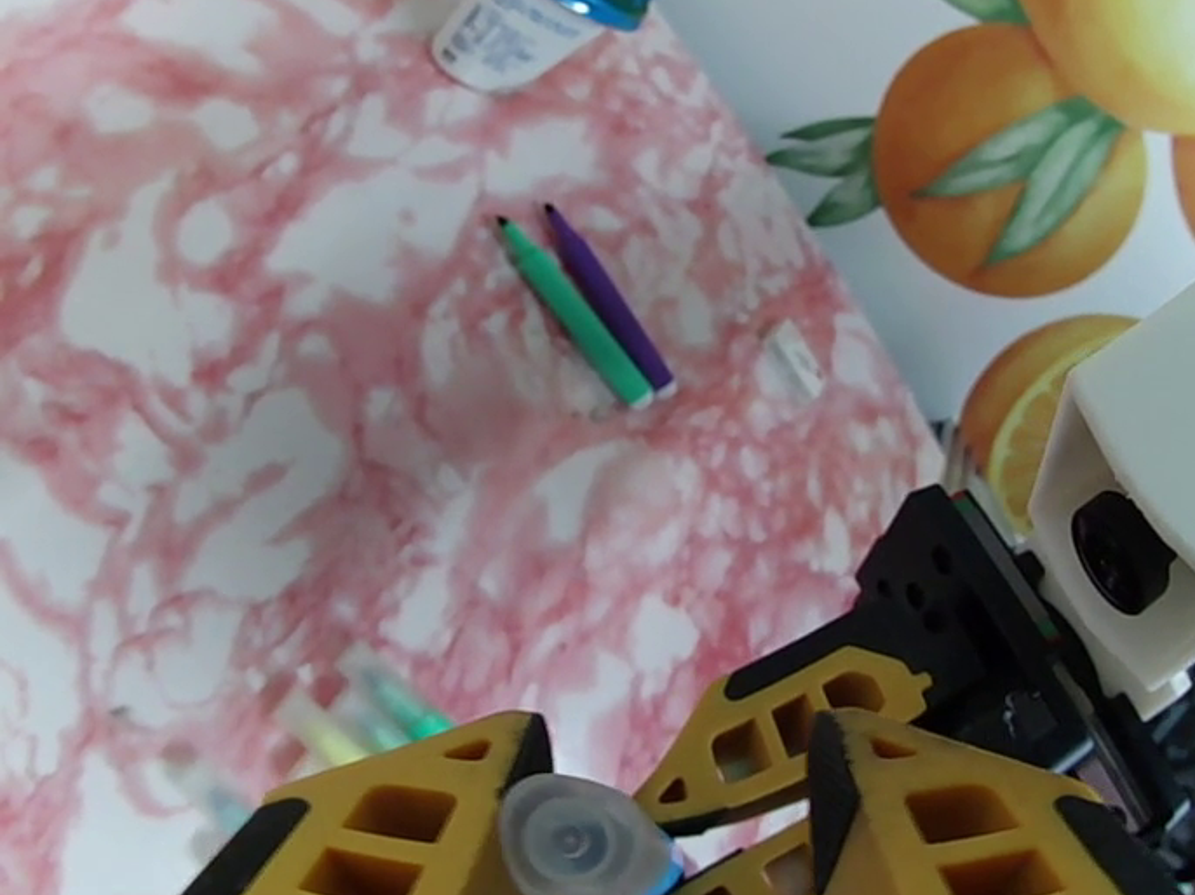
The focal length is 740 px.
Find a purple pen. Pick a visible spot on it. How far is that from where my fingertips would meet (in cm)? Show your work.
Where the fingertips would meet: pixel (699, 743), depth ~ 9.0 cm
Purple pen: pixel (577, 258), depth ~ 38.7 cm
Forward = object depth - fingertip depth = 38.7 - 9.0 = 29.7 cm
Right of the fingertips ~ -5.8 cm
Down from the fingertips ~ -11.3 cm
Total distance = sqrt(forward**2 + right**2 + down**2) = sqrt(29.7**2 + (-5.8)**2 + (-11.3)**2) = 32.3 cm
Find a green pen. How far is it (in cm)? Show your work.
Position in the image: (533, 262)
Edge pixels: (499, 218), (645, 405)
Apparent size = sqrt((645 - 499)**2 + (405 - 218)**2) = 237 px
Physical size ~ 12.1 cm
Distance from the camera = focal length * physical size / apparent size = 740 * 12.1 / 237 = 37.8 cm
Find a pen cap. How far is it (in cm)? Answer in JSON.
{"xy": [577, 840], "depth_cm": 6.2}
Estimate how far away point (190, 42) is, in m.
0.25
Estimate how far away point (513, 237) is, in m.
0.36
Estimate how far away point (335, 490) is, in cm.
25.2
